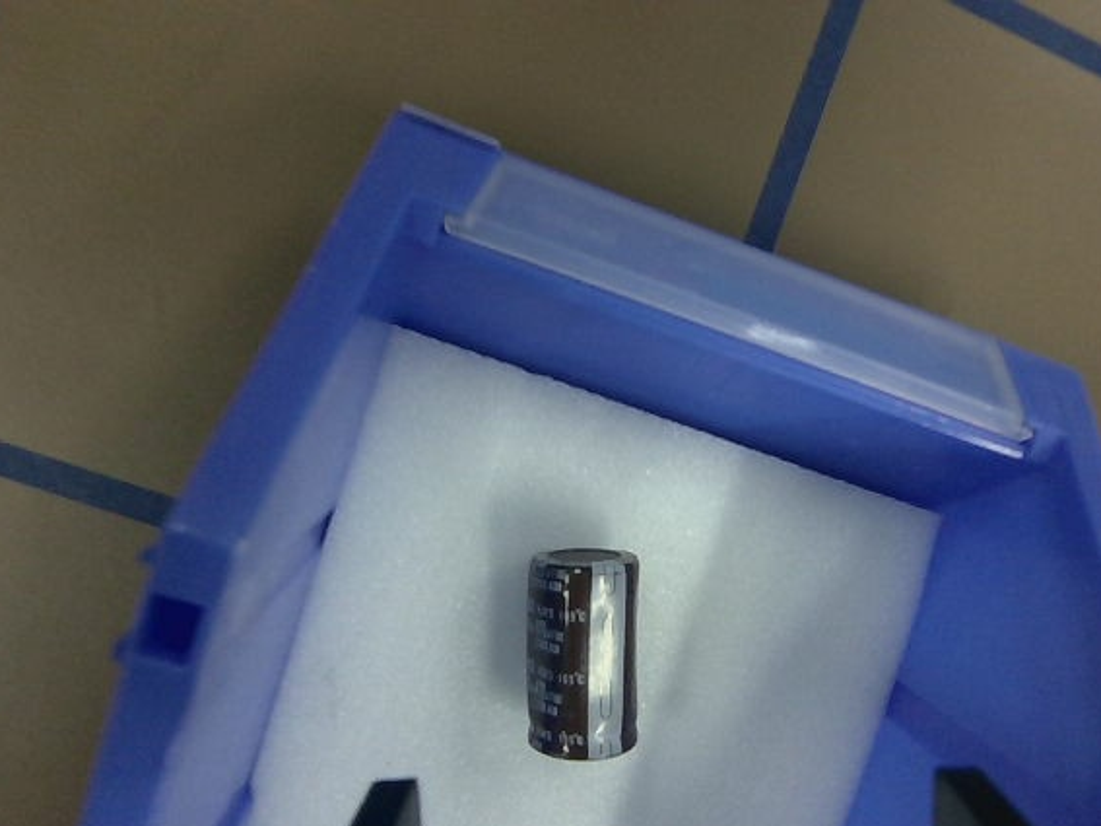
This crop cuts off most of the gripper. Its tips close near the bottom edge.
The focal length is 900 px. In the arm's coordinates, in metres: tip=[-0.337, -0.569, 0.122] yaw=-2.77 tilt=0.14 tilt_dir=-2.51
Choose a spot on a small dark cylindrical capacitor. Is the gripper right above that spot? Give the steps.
Small dark cylindrical capacitor: at (581, 591)
Where the gripper would land: (613, 680)
Error right in the image ≈ -0.008 m
Error up in the image ≈ 0.024 m
Image right, in the arm's axes = (cos(yaw), sin(yaw)) = (cos(-2.77), sin(-2.77)) = (-0.932, -0.363)
Image up, in the arm's axes = (-sin(yaw), cos(yaw)) = (0.363, -0.932)
Move = error right · image right + error up · image up = -0.008 · (-0.932, -0.363) + 0.024 · (0.363, -0.932) = (0.016, -0.019) m
New position = tip + move = (-0.337, -0.569) + (0.016, -0.019) = (-0.321, -0.588) m
Length of the move = √(0.016² + (-0.019)²) = 0.025 m
Lined up (within 0.02 m)? 0.025 ≥ 0.02, so no
